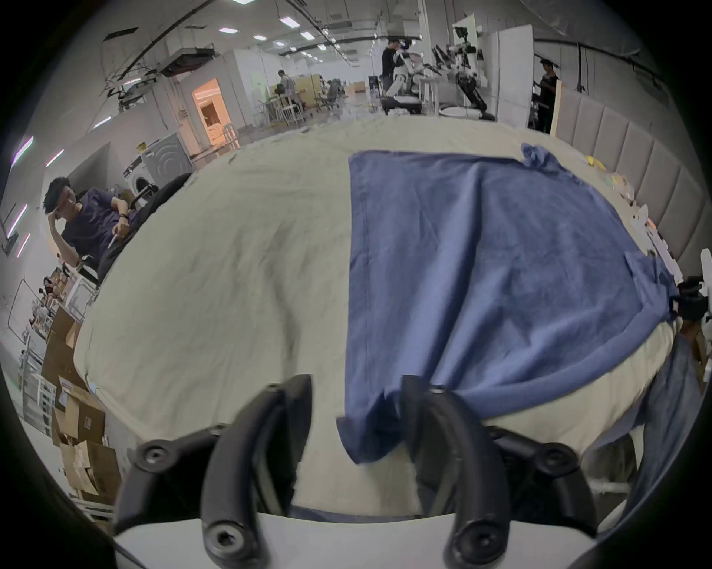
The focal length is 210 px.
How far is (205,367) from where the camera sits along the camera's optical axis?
0.17 metres

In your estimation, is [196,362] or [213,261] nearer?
[196,362]

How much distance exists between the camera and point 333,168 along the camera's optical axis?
37.8cm

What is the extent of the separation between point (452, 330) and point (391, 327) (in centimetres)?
5.1

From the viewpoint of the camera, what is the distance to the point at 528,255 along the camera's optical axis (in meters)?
0.20

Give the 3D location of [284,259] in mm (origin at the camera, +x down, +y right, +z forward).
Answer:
(-30, -84, 236)

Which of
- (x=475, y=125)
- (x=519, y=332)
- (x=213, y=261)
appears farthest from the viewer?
(x=475, y=125)

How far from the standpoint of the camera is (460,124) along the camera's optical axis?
1.993 feet

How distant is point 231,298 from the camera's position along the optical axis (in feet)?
0.70

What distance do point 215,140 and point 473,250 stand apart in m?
7.89

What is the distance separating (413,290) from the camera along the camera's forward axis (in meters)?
0.19

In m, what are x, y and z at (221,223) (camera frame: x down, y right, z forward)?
(-0.113, -0.244, 0.323)

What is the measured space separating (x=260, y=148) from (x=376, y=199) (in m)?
0.68

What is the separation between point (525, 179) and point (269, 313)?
1.691 feet

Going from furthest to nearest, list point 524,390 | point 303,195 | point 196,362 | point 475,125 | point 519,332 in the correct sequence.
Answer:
point 475,125
point 303,195
point 196,362
point 519,332
point 524,390

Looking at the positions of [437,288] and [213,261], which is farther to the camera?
[213,261]

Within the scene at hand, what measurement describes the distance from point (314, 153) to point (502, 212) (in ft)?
1.47

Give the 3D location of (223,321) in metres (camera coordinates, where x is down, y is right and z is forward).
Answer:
(0.039, -0.142, 0.196)

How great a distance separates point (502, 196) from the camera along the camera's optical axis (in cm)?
26.8

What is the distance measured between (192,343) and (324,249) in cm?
18.8

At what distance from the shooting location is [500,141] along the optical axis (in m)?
0.47

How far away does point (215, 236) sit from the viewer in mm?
299

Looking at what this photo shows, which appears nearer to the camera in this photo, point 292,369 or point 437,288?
point 292,369
